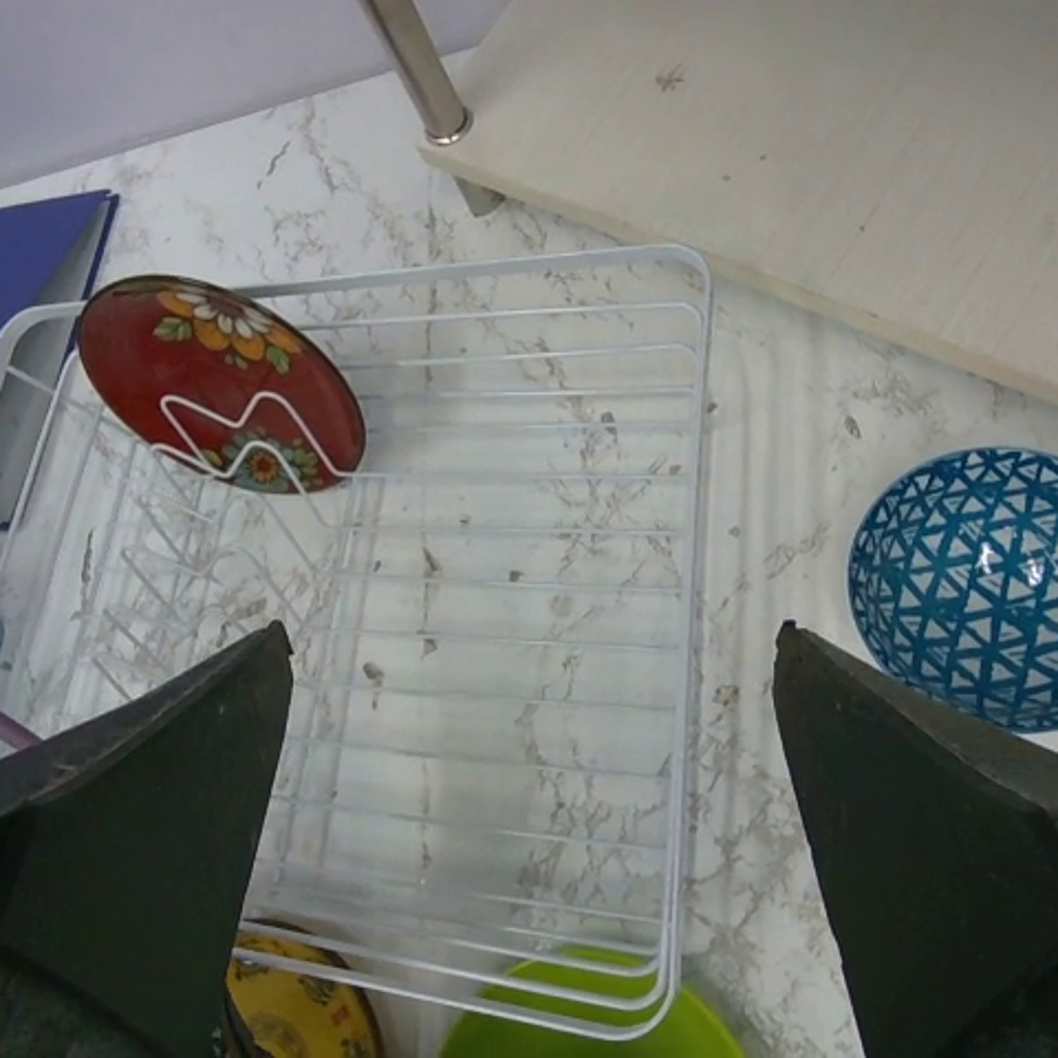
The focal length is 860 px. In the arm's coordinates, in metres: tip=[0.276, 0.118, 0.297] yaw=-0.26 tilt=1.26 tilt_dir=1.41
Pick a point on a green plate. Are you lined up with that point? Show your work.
Green plate: pixel (688, 1030)
Spot straight below the gripper: (728, 791)
Offset right in the image ≈ -0.023 m
Offset up in the image ≈ -0.097 m
Image right, in the arm's axes = (cos(yaw), sin(yaw)) = (cos(-0.26), sin(-0.26)) = (0.966, -0.257)
Image up, in the arm's axes = (-sin(yaw), cos(yaw)) = (0.257, 0.966)
Move = offset right · image right + offset up · image up = -0.023 · (0.966, -0.257) + (-0.097) · (0.257, 0.966) = (-0.047, -0.088) m
Target = tip + move = (0.276, 0.118) + (-0.047, -0.088) = (0.229, 0.030) m
Distance to move = √((-0.047)² + (-0.088)²) = 0.100 m
Lined up (within 0.02 m)? 0.100 ≥ 0.02, so no
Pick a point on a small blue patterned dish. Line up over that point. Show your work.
Small blue patterned dish: pixel (1012, 589)
Spot straight below the gripper: (728, 791)
Offset right in the image ≈ 0.134 m
Offset up in the image ≈ 0.079 m
Image right, in the arm's axes = (cos(yaw), sin(yaw)) = (cos(-0.26), sin(-0.26)) = (0.966, -0.257)
Image up, in the arm's axes = (-sin(yaw), cos(yaw)) = (0.257, 0.966)
Move = offset right · image right + offset up · image up = 0.134 · (0.966, -0.257) + 0.079 · (0.257, 0.966) = (0.150, 0.042) m
Target = tip + move = (0.276, 0.118) + (0.150, 0.042) = (0.426, 0.160) m
Distance to move = √(0.150² + 0.042²) = 0.156 m
Lined up already (within 0.02 m)? 0.156 ≥ 0.02, so no
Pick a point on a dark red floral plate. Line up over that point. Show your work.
Dark red floral plate: pixel (159, 336)
Spot straight below the gripper: (728, 791)
Offset right in the image ≈ -0.257 m
Offset up in the image ≈ 0.229 m
Image right, in the arm's axes = (cos(yaw), sin(yaw)) = (cos(-0.26), sin(-0.26)) = (0.966, -0.257)
Image up, in the arm's axes = (-sin(yaw), cos(yaw)) = (0.257, 0.966)
Move = offset right · image right + offset up · image up = -0.257 · (0.966, -0.257) + 0.229 · (0.257, 0.966) = (-0.189, 0.287) m
Target = tip + move = (0.276, 0.118) + (-0.189, 0.287) = (0.087, 0.405) m
Distance to move = √((-0.189)² + 0.287²) = 0.344 m
Lined up already (within 0.02 m)? 0.344 ≥ 0.02, so no
